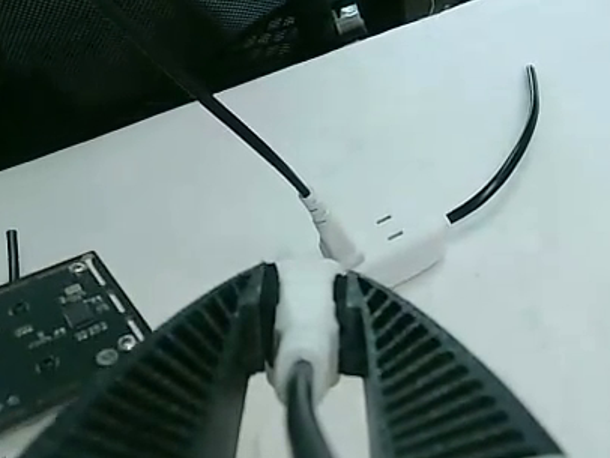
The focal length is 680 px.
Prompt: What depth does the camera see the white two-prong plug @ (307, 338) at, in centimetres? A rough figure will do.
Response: 12

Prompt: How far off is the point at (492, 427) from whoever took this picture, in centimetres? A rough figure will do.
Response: 9

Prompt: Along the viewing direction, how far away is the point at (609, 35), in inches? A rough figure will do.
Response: 14

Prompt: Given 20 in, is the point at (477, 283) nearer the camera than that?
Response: Yes.

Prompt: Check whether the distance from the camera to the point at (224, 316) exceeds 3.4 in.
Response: Yes.

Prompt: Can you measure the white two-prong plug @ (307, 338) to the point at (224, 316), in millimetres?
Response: 15

